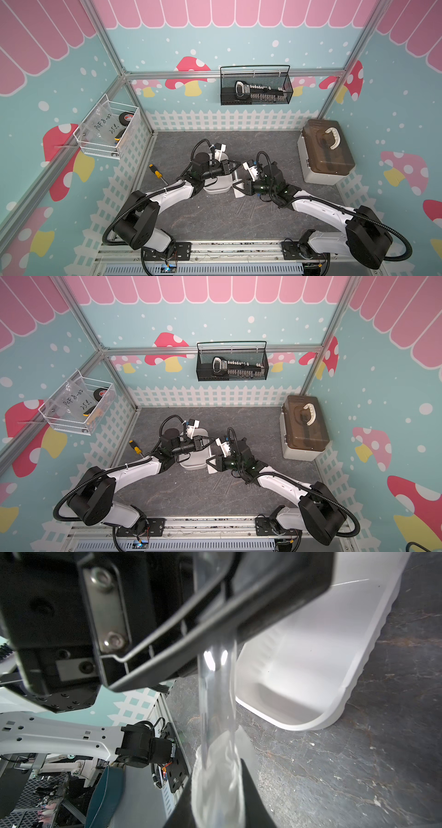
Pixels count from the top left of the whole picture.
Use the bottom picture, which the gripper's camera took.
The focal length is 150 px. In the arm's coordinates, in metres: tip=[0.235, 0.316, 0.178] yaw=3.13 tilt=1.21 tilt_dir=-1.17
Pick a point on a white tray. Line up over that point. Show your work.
White tray: pixel (334, 705)
Spot straight below the gripper: (316, 784)
Offset right in the image ≈ 0.057 m
Offset up in the image ≈ 0.060 m
Image right, in the arm's axes = (cos(yaw), sin(yaw)) = (cos(3.13), sin(3.13)) = (-1.000, 0.012)
Image up, in the arm's axes = (-sin(yaw), cos(yaw)) = (-0.012, -1.000)
Move = offset right * image right + offset up * image up = 0.057 * (-1.000, 0.012) + 0.060 * (-0.012, -1.000) = (-0.058, -0.059) m
Goal = tip + move = (0.235, 0.316) + (-0.058, -0.059) = (0.177, 0.257) m
Distance to move = sqrt((-0.058)^2 + (-0.059)^2) = 0.083 m
Lined up before moving (within 0.02 m)? 0.083 >= 0.02, so no
